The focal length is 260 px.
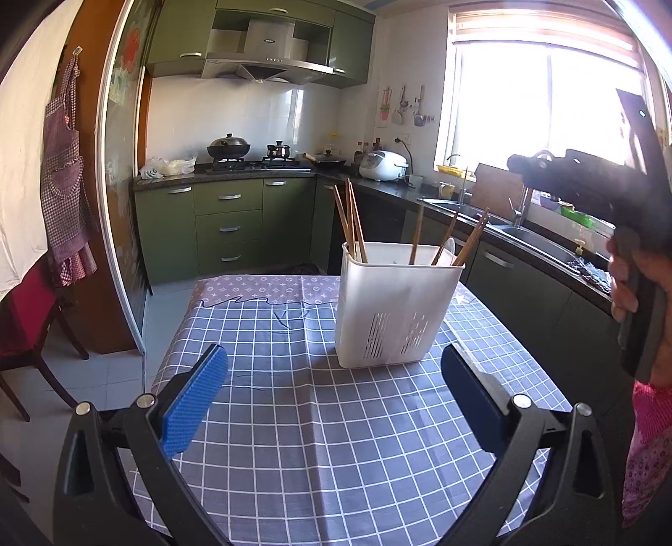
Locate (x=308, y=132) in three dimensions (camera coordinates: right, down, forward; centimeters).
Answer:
(-23.3, -131.4, 211.0)

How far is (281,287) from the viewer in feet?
1.66

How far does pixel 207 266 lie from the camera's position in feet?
5.51

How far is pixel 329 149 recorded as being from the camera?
2.12 m

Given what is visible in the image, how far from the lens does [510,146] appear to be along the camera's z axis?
3.721 feet

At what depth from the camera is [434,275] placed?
0.28 meters

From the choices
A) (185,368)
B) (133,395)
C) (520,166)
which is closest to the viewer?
(520,166)

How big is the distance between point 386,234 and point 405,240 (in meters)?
0.13

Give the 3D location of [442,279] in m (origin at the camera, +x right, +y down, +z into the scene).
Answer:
(0.125, 0.004, 0.281)

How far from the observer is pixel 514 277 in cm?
73.9

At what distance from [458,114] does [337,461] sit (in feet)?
6.35

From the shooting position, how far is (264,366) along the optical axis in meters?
0.32

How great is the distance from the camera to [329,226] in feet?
5.76

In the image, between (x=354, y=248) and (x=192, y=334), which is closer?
(x=354, y=248)

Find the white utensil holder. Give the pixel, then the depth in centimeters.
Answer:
[397,307], 29.0 centimeters

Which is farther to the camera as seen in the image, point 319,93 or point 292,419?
point 319,93

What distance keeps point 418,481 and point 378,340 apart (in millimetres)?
181

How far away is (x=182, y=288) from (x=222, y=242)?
457mm
